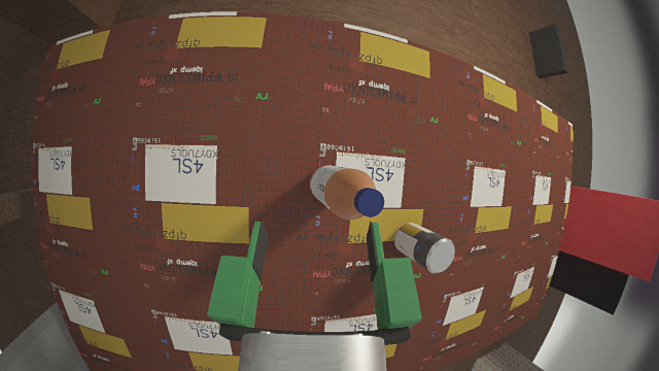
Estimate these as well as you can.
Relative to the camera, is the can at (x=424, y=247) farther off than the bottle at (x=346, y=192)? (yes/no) Yes.
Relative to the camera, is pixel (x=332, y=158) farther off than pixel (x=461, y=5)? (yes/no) No.
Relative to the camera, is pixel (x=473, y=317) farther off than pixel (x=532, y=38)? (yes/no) No.
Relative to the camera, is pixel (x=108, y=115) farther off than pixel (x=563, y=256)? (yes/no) No.
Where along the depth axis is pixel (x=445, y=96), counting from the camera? 47.9 centimetres.
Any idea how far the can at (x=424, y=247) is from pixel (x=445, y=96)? 33.8 centimetres.
